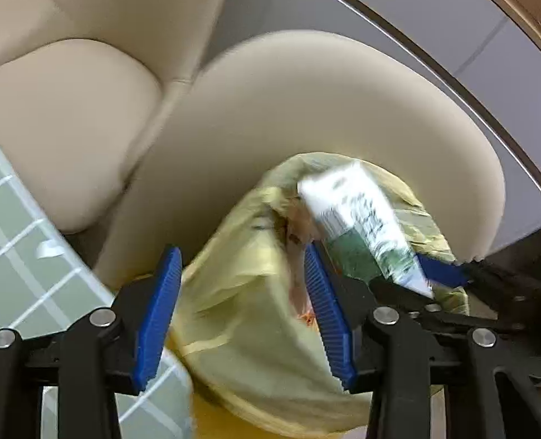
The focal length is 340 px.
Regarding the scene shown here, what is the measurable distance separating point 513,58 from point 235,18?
2.053ft

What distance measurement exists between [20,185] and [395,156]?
0.322 m

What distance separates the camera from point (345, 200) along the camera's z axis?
0.766 feet

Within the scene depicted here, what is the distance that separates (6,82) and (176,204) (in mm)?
625

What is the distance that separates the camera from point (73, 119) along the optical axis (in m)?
0.599

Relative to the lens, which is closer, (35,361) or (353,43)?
(35,361)

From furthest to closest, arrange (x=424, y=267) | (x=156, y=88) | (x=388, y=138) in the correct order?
(x=156, y=88), (x=388, y=138), (x=424, y=267)

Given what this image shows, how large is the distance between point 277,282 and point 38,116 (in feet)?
2.146

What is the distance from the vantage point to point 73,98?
613 mm

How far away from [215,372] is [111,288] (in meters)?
0.256

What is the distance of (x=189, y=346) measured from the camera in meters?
0.236

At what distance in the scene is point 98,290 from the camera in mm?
211

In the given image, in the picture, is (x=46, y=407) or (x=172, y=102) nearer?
(x=46, y=407)

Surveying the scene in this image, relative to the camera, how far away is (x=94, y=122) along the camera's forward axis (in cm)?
61.7

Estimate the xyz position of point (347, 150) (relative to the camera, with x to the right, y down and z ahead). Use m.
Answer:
(0.069, -0.059, 0.292)

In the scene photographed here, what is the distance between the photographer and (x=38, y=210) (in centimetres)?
21.2

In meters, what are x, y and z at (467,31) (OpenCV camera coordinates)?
(0.370, -0.321, 0.478)

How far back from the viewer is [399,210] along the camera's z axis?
31.2 centimetres

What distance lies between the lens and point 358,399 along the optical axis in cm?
18.3

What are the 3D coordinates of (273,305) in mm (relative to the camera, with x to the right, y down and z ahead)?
(2, 50, 192)

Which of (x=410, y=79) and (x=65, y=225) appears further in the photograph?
(x=65, y=225)

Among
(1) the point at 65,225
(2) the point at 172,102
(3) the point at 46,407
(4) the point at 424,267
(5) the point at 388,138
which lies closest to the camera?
(3) the point at 46,407

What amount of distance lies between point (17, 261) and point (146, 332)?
7.28 inches
